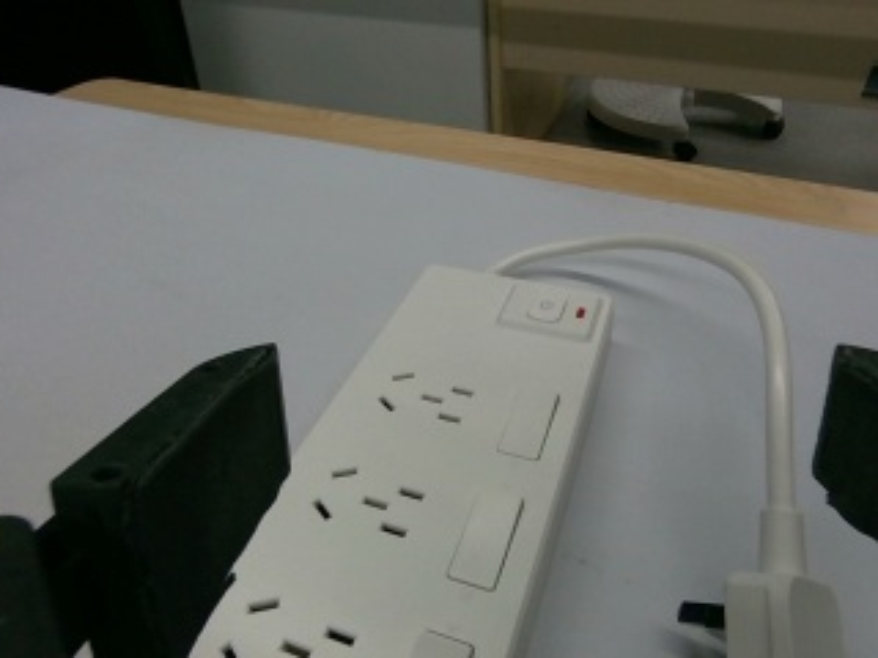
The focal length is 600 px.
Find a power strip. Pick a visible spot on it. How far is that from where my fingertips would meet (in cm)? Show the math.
Where the fingertips would meet: at (542, 363), depth: about 11.2 cm
Power strip: at (393, 566), depth: about 16.2 cm
Ahead = object depth - fingertip depth = 16.2 - 11.2 = 5.0 cm
Right of the fingertips: about -3.7 cm
Down from the fingertips: about 5.8 cm
Distance = sqrt(ahead^2 + right^2 + down^2) = sqrt(5.0^2 + (-3.7)^2 + 5.8^2) = 8.5 cm
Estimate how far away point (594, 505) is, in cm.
20.3
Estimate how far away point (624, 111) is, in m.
1.74
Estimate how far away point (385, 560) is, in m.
0.16
